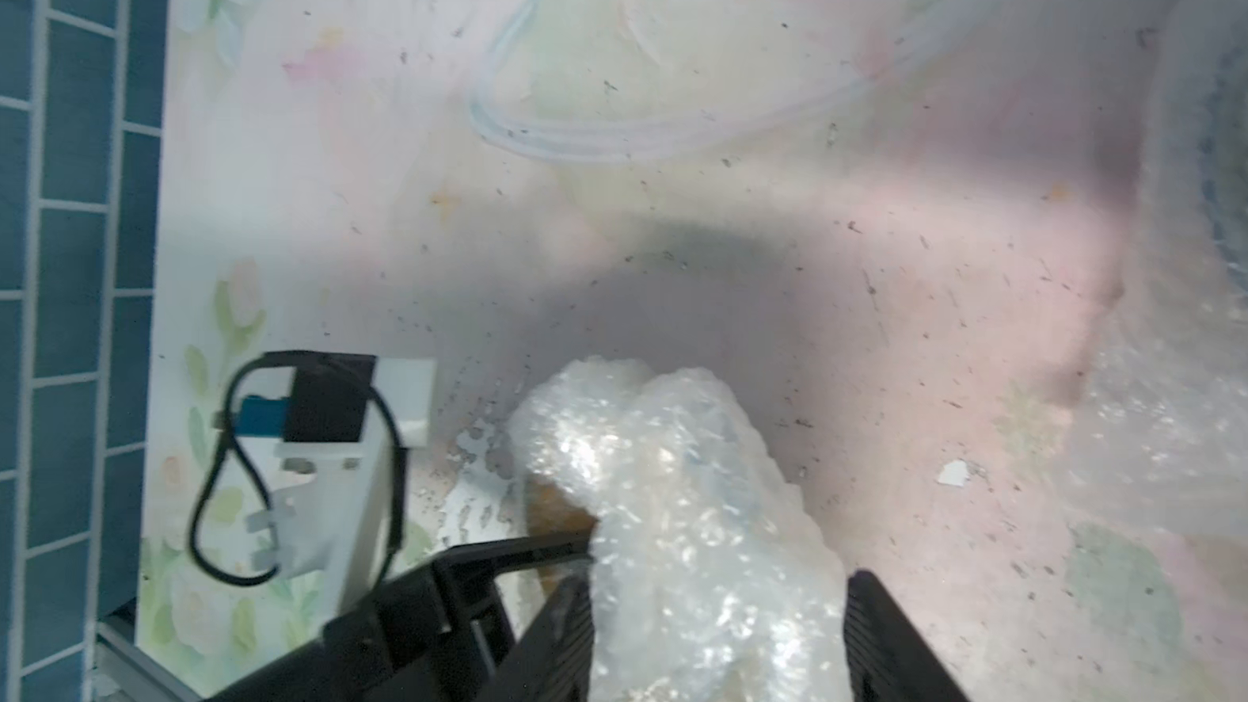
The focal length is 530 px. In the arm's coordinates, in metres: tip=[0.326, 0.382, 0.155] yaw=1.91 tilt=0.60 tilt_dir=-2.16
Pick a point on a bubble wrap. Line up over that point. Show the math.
Bubble wrap: at (716, 569)
Going straight down, the gripper lands at: (828, 415)
Gap right in the image ≈ -0.019 m
Gap up in the image ≈ -0.027 m
Image right, in the arm's axes = (cos(yaw), sin(yaw)) = (cos(1.91), sin(1.91)) = (-0.333, 0.943)
Image up, in the arm's axes = (-sin(yaw), cos(yaw)) = (-0.943, -0.333)
Move = gap right × image right + gap up × image up = -0.019 × (-0.333, 0.943) + (-0.027) × (-0.943, -0.333) = (0.032, -0.009) m
New position = tip + move = (0.326, 0.382) + (0.032, -0.009) = (0.358, 0.373) m
Distance to move = √(0.032² + (-0.009)²) = 0.033 m
Lined up to begin with (within 0.02 m)? 0.033 ≥ 0.02, so no
